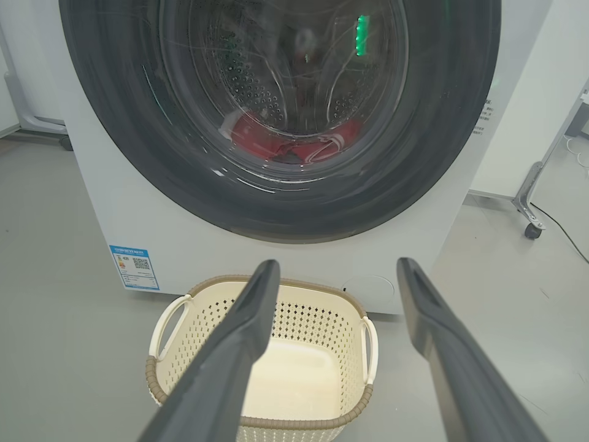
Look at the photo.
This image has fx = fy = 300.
Question: What is the Euclidean distance between pixel column 226, row 262 and the clothes at pixel column 260, row 135? Answer in a sentence.
Answer: The segment joining pixel column 226, row 262 and the clothes at pixel column 260, row 135 has a length of 9.0 inches.

Question: Depth to the clothes at pixel column 260, row 135, please. Answer in a sentence.
Answer: The clothes at pixel column 260, row 135 sit 19.1 inches from the camera.

Question: What's the straight distance from pixel column 69, row 342 over to pixel column 242, row 177? Answer in a sentence.
Answer: In the real scene, pixel column 69, row 342 and pixel column 242, row 177 are separated by 16.9 inches, point to point.

Question: Which is the far one, pixel column 498, row 155 or pixel column 355, row 178? Answer in a sentence.
Answer: Seen from the camera, of pixel column 498, row 155 and pixel column 355, row 178 the further one is pixel column 498, row 155.

Question: Pixel column 242, row 177 — depth? Answer in a sentence.
Answer: The image puts pixel column 242, row 177 at a depth of 17.6 inches.

Question: Where along the depth axis is pixel column 69, row 342, counting from the camera? Answer in a sentence.
Answer: The scene depth at pixel column 69, row 342 is 21.6 inches.

Question: How far is pixel column 498, row 155 from pixel column 443, row 172? Answer in a sentence.
Answer: distance from pixel column 498, row 155 to pixel column 443, row 172 is roughly 32.8 inches

